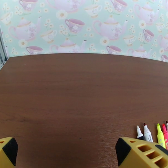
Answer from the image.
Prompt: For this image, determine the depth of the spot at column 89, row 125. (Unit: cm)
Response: It's about 20.4 cm away.

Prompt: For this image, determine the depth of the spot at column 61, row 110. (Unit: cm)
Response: It's about 22.4 cm away.

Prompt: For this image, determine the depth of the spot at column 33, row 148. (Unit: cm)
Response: It's about 15.8 cm away.

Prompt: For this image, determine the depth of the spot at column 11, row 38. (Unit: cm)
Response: It's about 35.9 cm away.

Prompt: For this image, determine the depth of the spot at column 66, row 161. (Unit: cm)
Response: It's about 14.9 cm away.

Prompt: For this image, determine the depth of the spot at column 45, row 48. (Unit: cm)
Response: It's about 41.7 cm away.

